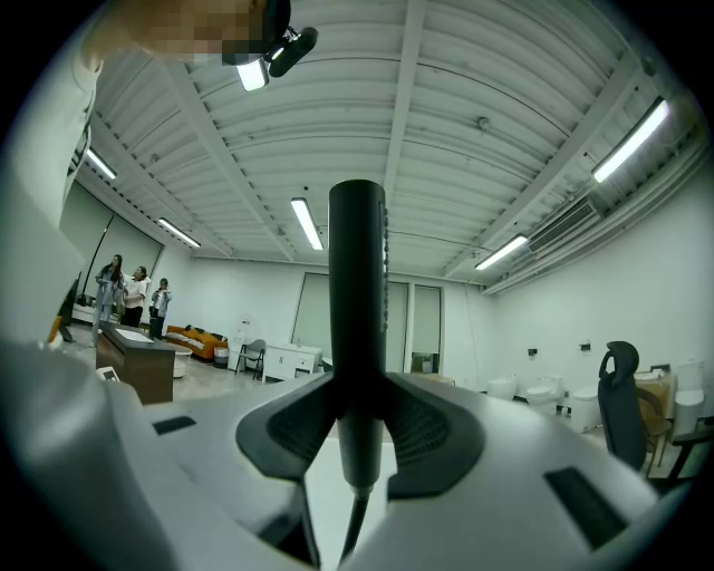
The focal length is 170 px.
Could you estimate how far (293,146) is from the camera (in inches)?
54.65

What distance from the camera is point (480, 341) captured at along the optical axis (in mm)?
3363

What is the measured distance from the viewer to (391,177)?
1.543m

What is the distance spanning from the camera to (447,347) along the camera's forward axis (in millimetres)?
3390

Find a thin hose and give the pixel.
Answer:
(351, 533)

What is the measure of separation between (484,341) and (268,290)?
5.249 metres

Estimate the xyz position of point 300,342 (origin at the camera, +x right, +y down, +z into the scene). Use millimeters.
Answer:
(-1347, 1154, 3468)

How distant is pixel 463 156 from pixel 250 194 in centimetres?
268.9

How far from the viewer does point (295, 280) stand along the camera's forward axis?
12.483 ft

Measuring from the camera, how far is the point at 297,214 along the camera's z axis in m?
1.988

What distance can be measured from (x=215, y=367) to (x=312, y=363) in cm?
219.5

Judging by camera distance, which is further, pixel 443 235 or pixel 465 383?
pixel 465 383

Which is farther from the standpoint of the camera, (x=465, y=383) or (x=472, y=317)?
(x=472, y=317)

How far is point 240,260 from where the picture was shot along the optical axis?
12.856 feet

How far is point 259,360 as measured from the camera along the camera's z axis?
3.017 meters

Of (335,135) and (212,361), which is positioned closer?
(335,135)

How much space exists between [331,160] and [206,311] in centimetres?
463.7

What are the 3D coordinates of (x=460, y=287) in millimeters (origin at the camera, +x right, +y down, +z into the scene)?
(2400, -73, 3809)
